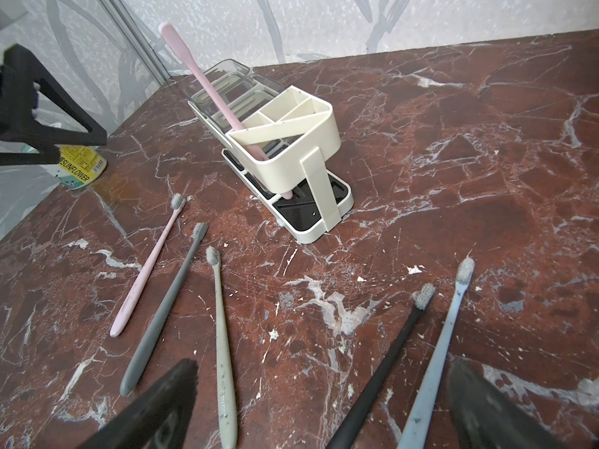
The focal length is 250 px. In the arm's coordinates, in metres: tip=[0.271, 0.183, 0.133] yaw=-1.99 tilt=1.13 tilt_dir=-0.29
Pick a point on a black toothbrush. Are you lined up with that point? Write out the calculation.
Black toothbrush: pixel (381, 369)
Going straight down, the gripper lands at: (364, 400)
Offset right in the picture ≈ 0.016 m
Offset up in the picture ≈ 0.019 m
Picture right, in the arm's axes = (cos(yaw), sin(yaw)) = (cos(-1.99), sin(-1.99)) = (-0.407, -0.913)
Picture up, in the arm's axes = (-sin(yaw), cos(yaw)) = (0.913, -0.407)
Move = offset right × picture right + offset up × picture up = 0.016 × (-0.407, -0.913) + 0.019 × (0.913, -0.407) = (0.011, -0.022) m
Goal = tip + move = (0.271, 0.183) + (0.011, -0.022) = (0.282, 0.161) m
Distance to move = √(0.011² + (-0.022)²) = 0.025 m
Lined up (within 0.02 m)? 0.025 ≥ 0.02, so no
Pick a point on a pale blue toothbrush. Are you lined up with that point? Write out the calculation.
Pale blue toothbrush: pixel (440, 350)
Going straight down, the gripper lands at: (364, 400)
Offset right in the picture ≈ 0.061 m
Offset up in the picture ≈ 0.030 m
Picture right, in the arm's axes = (cos(yaw), sin(yaw)) = (cos(-1.99), sin(-1.99)) = (-0.407, -0.913)
Picture up, in the arm's axes = (-sin(yaw), cos(yaw)) = (0.913, -0.407)
Move = offset right × picture right + offset up × picture up = 0.061 × (-0.407, -0.913) + 0.030 × (0.913, -0.407) = (0.003, -0.068) m
Goal = tip + move = (0.271, 0.183) + (0.003, -0.068) = (0.274, 0.115) m
Distance to move = √(0.003² + (-0.068)²) = 0.068 m
Lined up (within 0.02 m)? 0.068 ≥ 0.02, so no
